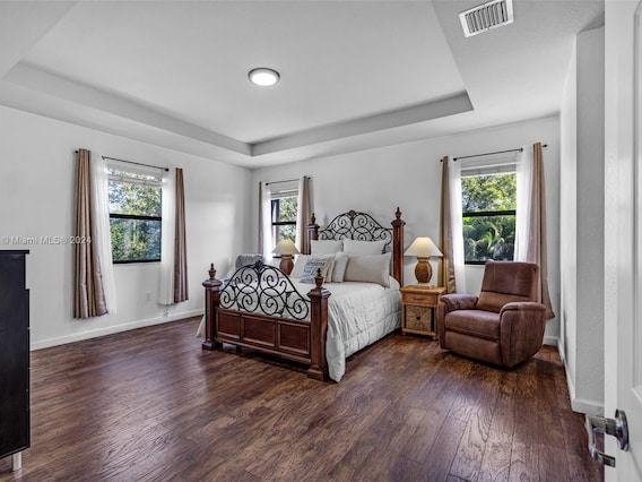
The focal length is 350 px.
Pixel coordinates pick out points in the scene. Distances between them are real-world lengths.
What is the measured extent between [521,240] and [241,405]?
3.46m

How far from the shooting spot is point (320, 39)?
2.75 metres

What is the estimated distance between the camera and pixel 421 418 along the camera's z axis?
234 centimetres

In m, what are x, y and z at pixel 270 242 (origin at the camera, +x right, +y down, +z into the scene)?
(-0.91, 0.03, 6.24)

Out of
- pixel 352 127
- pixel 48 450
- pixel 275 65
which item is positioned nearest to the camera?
pixel 48 450

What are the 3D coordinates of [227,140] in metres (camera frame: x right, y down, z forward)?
(-1.42, -1.52, 5.24)

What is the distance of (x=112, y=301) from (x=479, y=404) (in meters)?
4.17

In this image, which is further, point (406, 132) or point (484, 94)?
point (406, 132)

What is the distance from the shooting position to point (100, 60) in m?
2.98

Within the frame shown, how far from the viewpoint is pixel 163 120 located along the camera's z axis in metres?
4.27

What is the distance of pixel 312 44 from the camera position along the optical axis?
2821 mm

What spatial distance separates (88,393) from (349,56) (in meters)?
3.48

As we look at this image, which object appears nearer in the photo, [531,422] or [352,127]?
[531,422]

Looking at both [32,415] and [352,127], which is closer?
[32,415]

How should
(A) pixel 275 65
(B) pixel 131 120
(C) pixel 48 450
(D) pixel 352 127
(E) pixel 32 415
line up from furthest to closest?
(D) pixel 352 127 > (B) pixel 131 120 > (A) pixel 275 65 > (E) pixel 32 415 > (C) pixel 48 450

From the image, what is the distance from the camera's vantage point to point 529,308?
3.17 metres

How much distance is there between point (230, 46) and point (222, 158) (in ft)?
9.96

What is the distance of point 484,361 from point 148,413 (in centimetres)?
289

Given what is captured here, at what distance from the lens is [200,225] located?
18.3 feet

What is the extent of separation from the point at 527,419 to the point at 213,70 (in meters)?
3.70

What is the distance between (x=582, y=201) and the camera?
241 centimetres

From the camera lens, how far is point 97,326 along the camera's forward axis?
4264mm

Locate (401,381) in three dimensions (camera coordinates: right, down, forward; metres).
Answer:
(0.67, 1.17, 2.94)
